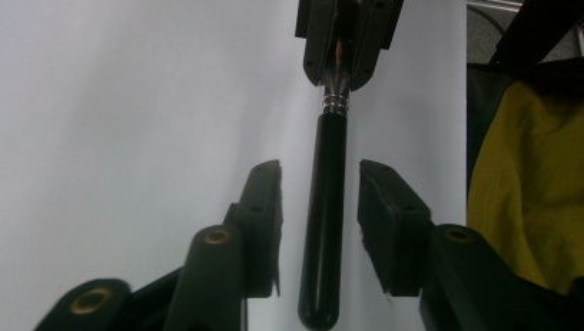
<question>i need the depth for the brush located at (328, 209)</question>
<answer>Looks like 9.8 centimetres.</answer>
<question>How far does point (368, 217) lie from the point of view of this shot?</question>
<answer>9.2 centimetres or so.</answer>
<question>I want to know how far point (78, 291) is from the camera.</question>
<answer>Around 5.6 centimetres.</answer>
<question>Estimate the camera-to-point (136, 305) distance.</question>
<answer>It's about 6.1 centimetres away.</answer>
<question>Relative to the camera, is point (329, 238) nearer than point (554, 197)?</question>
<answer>yep</answer>
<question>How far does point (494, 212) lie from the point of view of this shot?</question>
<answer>Its depth is about 24.5 centimetres.</answer>
